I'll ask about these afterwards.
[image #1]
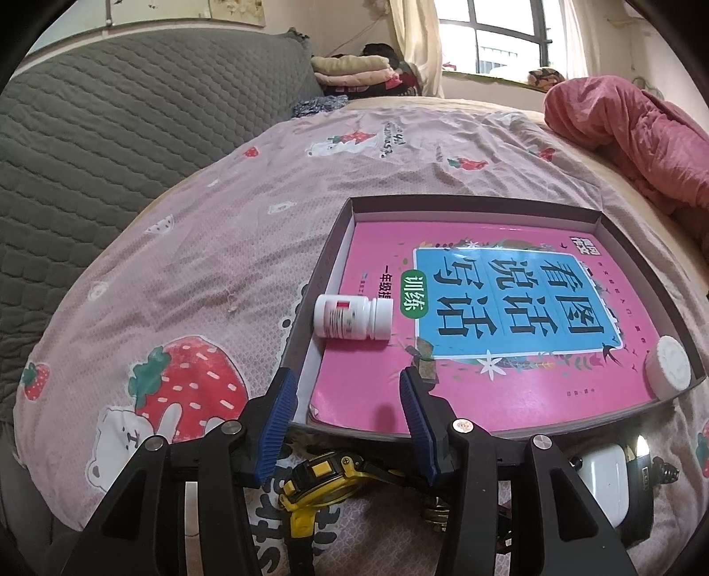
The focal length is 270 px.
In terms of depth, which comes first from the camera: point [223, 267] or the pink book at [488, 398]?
the pink book at [488, 398]
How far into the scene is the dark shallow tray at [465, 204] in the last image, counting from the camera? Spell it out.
twenty-five centimetres
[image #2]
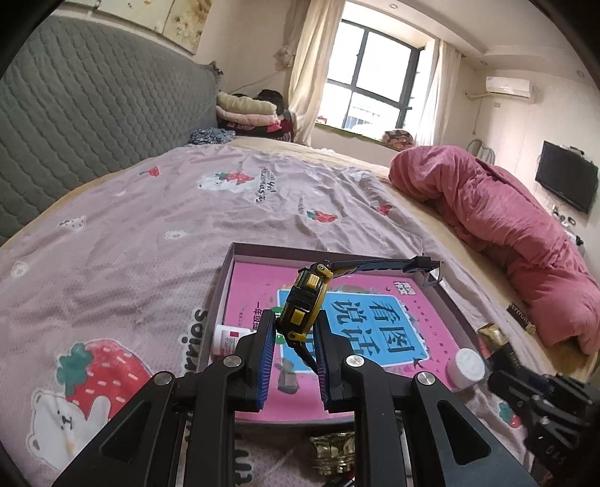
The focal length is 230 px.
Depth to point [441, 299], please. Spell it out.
twenty-nine centimetres
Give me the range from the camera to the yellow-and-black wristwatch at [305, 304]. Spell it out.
ten centimetres
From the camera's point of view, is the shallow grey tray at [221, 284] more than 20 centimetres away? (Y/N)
Y
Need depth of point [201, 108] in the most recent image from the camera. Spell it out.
one hundred fourteen centimetres
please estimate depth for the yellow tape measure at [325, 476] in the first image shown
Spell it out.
nine centimetres
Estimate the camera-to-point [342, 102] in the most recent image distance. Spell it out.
two hundred ninety-one centimetres
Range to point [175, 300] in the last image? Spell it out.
twenty-three centimetres
